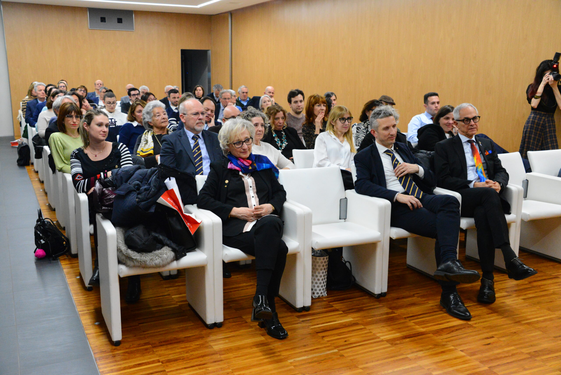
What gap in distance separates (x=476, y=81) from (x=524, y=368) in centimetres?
550

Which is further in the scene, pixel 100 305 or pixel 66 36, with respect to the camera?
pixel 66 36

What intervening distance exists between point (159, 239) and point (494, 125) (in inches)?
226

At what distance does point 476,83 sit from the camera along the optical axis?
7.34 m

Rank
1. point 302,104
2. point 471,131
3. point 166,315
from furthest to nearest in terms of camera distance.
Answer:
point 302,104
point 471,131
point 166,315

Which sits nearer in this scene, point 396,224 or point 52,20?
point 396,224

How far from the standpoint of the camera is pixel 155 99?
25.3ft

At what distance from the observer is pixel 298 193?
12.2ft

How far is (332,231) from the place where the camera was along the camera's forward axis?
11.7 ft

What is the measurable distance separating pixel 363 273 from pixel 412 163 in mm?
941

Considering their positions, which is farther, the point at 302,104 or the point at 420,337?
the point at 302,104

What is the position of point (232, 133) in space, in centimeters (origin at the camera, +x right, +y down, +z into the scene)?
(-31, -36, 332)

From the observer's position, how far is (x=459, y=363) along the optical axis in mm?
2730

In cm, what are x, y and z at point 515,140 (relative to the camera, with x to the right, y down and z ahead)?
(320, -63, 692)

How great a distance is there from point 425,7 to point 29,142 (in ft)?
22.8

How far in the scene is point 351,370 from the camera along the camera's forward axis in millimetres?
2652

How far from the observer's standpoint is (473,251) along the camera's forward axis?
14.3ft

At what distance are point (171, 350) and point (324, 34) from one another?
9014 mm

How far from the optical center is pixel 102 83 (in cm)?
1247

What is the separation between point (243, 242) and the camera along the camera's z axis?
10.4 feet

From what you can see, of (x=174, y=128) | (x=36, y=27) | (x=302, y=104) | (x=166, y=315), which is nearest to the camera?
(x=166, y=315)

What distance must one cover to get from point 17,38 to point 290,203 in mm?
12927

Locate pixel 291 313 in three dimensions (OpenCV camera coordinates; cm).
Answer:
(7, 83, 336)
